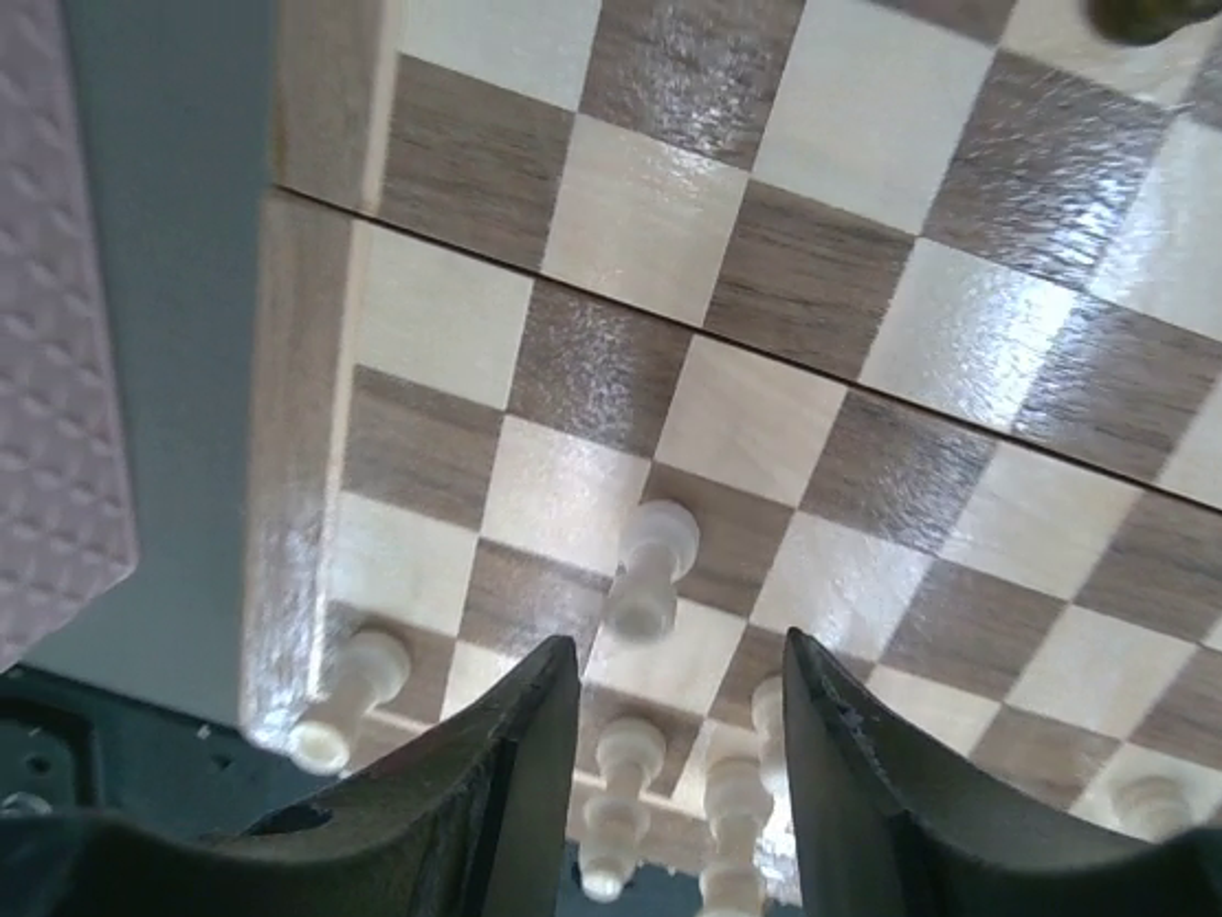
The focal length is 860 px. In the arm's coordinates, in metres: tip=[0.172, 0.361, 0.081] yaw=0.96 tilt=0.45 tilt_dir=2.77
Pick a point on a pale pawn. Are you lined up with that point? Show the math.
Pale pawn: pixel (645, 568)
Spot straight below the gripper: (702, 563)
Offset right in the picture ~ -0.010 m
Offset up in the picture ~ 0.004 m
Picture right, in the arm's axes = (cos(yaw), sin(yaw)) = (cos(0.96), sin(0.96)) = (0.574, 0.819)
Picture up, in the arm's axes = (-sin(yaw), cos(yaw)) = (-0.819, 0.574)
Move = offset right * picture right + offset up * picture up = -0.010 * (0.574, 0.819) + 0.004 * (-0.819, 0.574) = (-0.009, -0.006) m
New position = tip + move = (0.172, 0.361) + (-0.009, -0.006) = (0.163, 0.355) m
Length of the move = sqrt((-0.009)**2 + (-0.006)**2) = 0.011 m
Lined up (within 0.02 m)? 0.011 < 0.02, so yes
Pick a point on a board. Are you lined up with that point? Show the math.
Board: pixel (1034, 264)
Spot straight below the gripper: (702, 563)
Offset right in the picture ~ 0.056 m
Offset up in the picture ~ 0.063 m
Picture right, in the arm's axes = (cos(yaw), sin(yaw)) = (cos(0.96), sin(0.96)) = (0.574, 0.819)
Picture up, in the arm's axes = (-sin(yaw), cos(yaw)) = (-0.819, 0.574)
Move = offset right * picture right + offset up * picture up = 0.056 * (0.574, 0.819) + 0.063 * (-0.819, 0.574) = (-0.019, 0.082) m
New position = tip + move = (0.172, 0.361) + (-0.019, 0.082) = (0.153, 0.443) m
Length of the move = sqrt((-0.019)**2 + 0.082**2) = 0.084 m
Lined up (within 0.02 m)? 0.084 >= 0.02, so no
